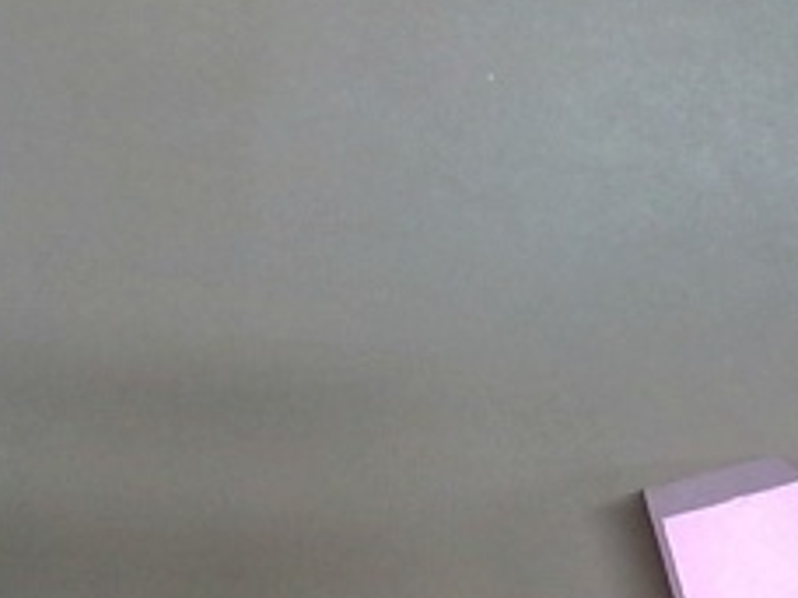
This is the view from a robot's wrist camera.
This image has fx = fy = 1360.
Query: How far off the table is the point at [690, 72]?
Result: About 0.000 m.
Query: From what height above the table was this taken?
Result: About 0.608 m.
